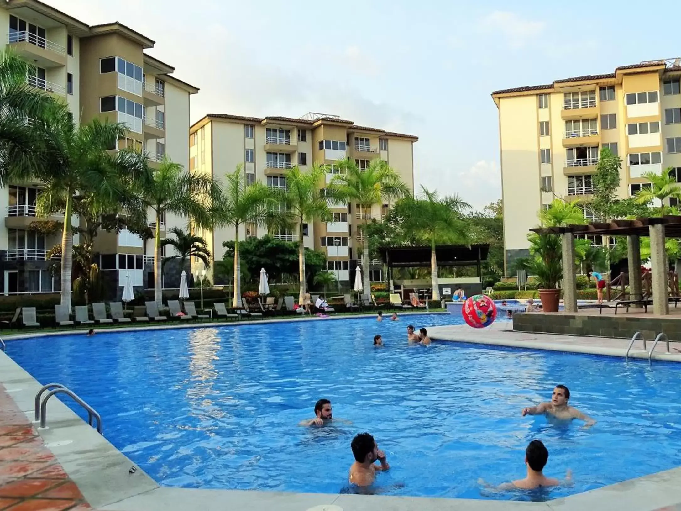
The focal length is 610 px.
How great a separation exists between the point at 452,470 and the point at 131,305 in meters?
29.2

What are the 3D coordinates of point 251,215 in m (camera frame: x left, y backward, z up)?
(4.91, -34.18, 2.20)

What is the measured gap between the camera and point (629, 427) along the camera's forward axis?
26.0 ft

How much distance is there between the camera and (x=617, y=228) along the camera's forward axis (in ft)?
51.9

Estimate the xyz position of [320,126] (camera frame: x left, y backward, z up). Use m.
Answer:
(1.92, -60.66, 12.76)

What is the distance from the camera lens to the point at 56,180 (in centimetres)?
2488

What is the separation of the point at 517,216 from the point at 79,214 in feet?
113

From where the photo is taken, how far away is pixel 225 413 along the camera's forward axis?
9630 millimetres

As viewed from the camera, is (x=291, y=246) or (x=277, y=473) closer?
(x=277, y=473)

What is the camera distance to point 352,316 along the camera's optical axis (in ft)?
95.6

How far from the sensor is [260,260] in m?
47.1

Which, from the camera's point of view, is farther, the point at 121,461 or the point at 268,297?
the point at 268,297

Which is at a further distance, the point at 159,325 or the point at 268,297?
the point at 268,297

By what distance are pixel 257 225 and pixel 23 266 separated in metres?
13.7

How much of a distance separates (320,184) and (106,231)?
23833mm

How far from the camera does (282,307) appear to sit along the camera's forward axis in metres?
30.8

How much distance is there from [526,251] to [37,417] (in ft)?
156

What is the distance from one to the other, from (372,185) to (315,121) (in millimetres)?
26958

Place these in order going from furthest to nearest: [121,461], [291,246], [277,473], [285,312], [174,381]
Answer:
1. [291,246]
2. [285,312]
3. [174,381]
4. [277,473]
5. [121,461]

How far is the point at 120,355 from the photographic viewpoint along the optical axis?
17198mm

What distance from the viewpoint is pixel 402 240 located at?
1923 inches

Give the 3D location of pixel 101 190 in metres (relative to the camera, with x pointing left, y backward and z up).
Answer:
(9.50, -24.97, 2.61)

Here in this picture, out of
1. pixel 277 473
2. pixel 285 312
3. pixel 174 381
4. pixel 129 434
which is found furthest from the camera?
pixel 285 312
